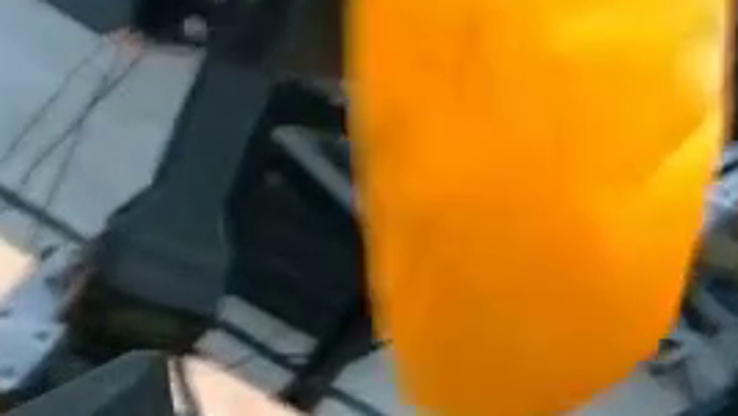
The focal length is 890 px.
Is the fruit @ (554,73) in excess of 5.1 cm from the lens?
Yes.

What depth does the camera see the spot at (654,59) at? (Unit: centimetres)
11.2 cm.

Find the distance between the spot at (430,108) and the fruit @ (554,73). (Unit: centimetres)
1.7 cm.

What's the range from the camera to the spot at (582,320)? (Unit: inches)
4.9 in.

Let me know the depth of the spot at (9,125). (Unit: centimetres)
270.9 cm.

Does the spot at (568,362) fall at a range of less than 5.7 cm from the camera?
No.

